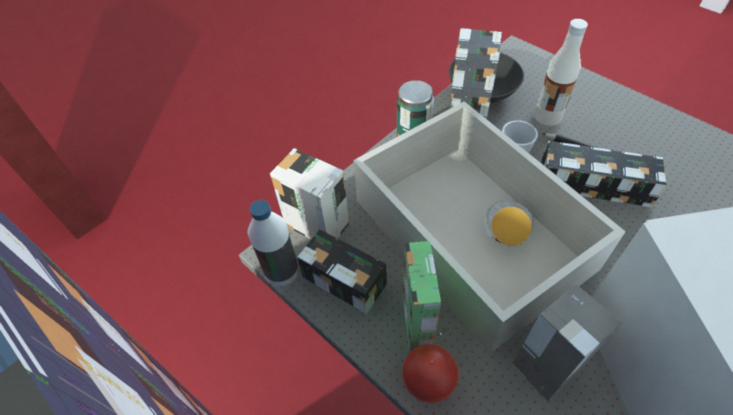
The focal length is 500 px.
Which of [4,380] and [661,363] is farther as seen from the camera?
[661,363]

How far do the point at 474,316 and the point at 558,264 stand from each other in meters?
0.21

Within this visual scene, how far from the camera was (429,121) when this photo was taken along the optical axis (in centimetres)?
95.3

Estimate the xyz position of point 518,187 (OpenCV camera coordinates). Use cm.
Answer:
(28.6, -3.8, 94.9)

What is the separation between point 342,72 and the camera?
8.447ft

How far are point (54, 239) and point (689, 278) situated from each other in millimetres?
2165

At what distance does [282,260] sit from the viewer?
0.83 meters

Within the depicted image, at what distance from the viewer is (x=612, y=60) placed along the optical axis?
254.2cm

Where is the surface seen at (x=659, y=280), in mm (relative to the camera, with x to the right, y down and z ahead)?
(361, 90, 619)

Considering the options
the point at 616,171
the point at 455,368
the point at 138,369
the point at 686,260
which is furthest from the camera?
the point at 616,171

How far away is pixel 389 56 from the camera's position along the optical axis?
263.6cm

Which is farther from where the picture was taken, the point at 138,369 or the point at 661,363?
the point at 661,363

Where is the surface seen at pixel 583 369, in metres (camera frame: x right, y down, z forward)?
(0.338, 0.252, 0.781)

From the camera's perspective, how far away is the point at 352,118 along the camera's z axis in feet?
7.77

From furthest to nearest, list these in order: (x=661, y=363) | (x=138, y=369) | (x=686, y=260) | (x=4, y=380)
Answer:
(x=661, y=363), (x=686, y=260), (x=138, y=369), (x=4, y=380)

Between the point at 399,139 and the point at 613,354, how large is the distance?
1.626ft

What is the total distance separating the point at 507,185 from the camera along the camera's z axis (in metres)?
0.97

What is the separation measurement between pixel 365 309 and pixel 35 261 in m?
0.48

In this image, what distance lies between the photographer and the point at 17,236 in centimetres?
52.3

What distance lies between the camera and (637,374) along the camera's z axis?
700 mm

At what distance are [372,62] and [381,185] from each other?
1.89 meters

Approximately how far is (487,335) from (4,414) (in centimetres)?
67.4

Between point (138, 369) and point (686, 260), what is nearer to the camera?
point (138, 369)
